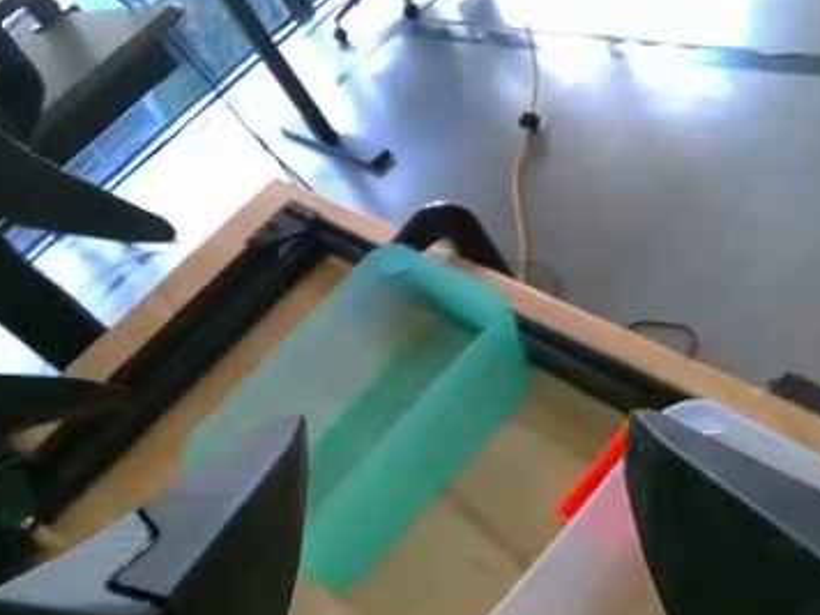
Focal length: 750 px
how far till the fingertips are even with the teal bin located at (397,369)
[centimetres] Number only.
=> 35.9
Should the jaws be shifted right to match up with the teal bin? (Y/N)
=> N
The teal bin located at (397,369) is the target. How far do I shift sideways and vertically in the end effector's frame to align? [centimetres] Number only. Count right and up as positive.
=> [-1.6, -15.4]
